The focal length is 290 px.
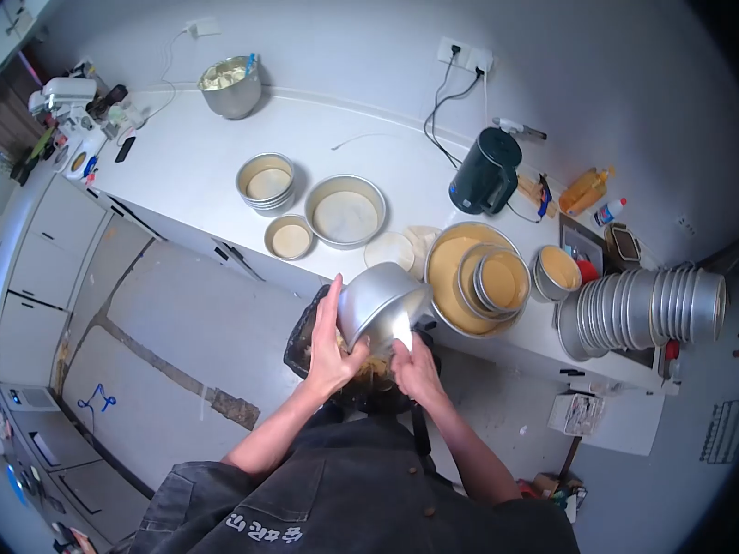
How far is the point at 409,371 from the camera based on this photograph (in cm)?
44.6

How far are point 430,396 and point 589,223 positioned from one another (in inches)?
43.10

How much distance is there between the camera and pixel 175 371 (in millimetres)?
1363

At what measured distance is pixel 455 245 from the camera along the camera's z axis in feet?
2.669

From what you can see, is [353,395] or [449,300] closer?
[449,300]

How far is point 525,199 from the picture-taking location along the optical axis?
0.900 m

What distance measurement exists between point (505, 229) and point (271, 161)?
2.579ft

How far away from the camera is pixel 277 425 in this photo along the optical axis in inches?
13.60

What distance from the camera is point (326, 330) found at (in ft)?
1.256

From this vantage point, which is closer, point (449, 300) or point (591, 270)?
point (449, 300)

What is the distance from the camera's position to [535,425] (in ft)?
4.857

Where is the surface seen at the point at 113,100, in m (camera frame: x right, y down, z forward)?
(-1.580, -1.120, 0.956)

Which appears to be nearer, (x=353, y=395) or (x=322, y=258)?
(x=322, y=258)

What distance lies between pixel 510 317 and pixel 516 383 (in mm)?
1102

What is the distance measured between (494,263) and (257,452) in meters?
0.706

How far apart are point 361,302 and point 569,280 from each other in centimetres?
73.2

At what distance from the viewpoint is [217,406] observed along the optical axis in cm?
134.4

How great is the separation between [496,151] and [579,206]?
0.544 m

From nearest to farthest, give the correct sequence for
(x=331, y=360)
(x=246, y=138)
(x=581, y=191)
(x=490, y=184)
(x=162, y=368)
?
(x=331, y=360) → (x=490, y=184) → (x=581, y=191) → (x=246, y=138) → (x=162, y=368)

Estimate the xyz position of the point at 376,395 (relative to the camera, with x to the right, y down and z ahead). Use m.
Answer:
(0.028, 0.411, 0.927)

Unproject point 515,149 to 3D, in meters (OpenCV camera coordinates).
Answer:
(0.396, -0.331, 0.630)

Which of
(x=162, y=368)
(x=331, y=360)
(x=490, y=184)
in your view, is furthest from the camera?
(x=162, y=368)

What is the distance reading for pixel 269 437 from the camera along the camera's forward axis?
0.335 meters
